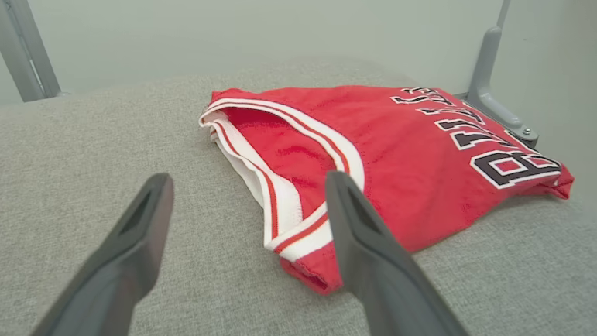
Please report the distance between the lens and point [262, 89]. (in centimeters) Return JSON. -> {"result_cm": 39}
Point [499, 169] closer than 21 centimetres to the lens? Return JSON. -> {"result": false}
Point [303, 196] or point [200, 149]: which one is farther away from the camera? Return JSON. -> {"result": "point [200, 149]"}
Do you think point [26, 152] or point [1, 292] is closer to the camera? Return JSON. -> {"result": "point [1, 292]"}
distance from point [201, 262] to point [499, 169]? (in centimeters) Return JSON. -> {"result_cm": 20}
